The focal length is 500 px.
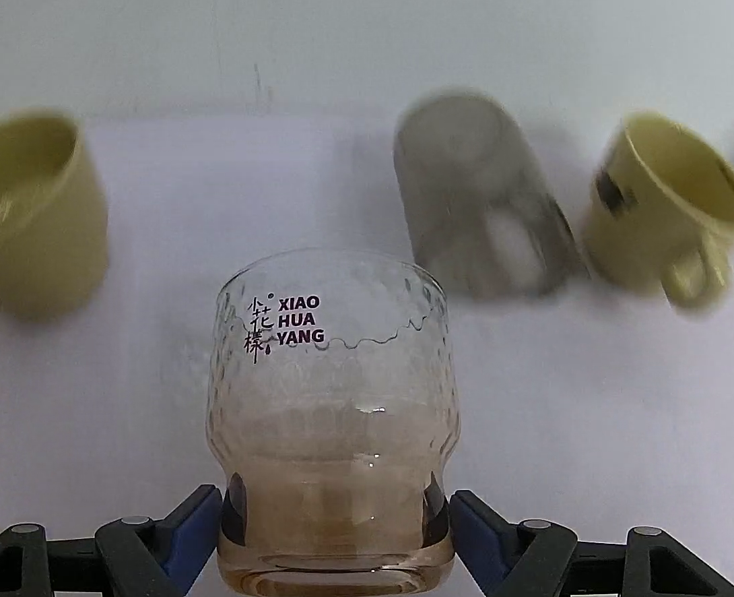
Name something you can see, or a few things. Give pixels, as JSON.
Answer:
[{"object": "clear dimpled glass cup", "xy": [335, 415]}]

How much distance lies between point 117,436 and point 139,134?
19.3 cm

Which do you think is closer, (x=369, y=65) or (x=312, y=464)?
(x=312, y=464)

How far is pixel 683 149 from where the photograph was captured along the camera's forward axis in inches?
9.50

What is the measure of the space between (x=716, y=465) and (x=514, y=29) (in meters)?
0.291

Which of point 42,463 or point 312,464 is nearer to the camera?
point 312,464

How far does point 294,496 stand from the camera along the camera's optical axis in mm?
111

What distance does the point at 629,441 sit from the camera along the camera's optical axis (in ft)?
0.791

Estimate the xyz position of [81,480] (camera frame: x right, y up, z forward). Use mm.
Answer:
(-131, -78, 191)

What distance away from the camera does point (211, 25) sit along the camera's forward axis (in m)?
0.263

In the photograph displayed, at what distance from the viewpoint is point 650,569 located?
0.254 feet

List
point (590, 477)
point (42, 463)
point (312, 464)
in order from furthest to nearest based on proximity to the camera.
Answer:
point (590, 477)
point (42, 463)
point (312, 464)

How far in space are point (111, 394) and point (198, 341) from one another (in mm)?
50

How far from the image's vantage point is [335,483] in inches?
4.42

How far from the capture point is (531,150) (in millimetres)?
328

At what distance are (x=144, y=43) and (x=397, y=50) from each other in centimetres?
15.7

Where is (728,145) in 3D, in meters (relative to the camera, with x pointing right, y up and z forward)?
(0.289, 0.137, 0.317)

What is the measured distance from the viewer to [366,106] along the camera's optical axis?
320 millimetres
